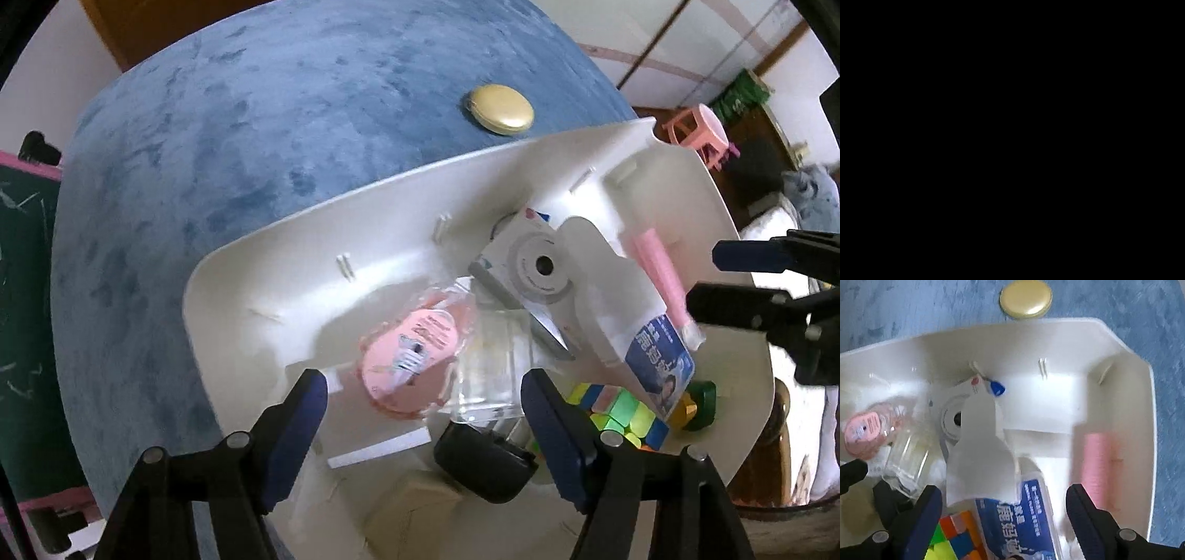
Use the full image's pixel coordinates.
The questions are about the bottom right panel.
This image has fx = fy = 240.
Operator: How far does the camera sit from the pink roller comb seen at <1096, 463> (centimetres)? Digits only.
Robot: 17.1
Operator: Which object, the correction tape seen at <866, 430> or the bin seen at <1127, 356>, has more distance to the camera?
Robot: correction tape
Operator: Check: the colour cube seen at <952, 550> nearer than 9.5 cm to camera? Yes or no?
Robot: No.
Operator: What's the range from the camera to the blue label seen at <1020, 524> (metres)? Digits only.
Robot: 0.164
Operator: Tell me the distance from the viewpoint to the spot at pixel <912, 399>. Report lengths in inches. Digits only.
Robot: 9.3
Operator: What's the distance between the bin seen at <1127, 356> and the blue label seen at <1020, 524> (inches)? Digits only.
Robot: 5.6
